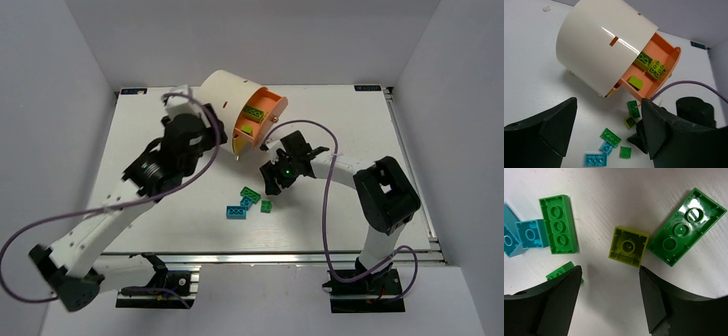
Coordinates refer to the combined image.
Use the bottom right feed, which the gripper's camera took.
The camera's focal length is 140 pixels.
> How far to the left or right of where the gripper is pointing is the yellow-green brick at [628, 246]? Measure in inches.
0.7 inches right.
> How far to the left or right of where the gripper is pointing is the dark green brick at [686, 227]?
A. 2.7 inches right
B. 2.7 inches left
A
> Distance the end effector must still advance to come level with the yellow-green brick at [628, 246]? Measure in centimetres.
0.9 centimetres.
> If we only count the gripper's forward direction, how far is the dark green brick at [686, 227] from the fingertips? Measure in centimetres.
1.4 centimetres.
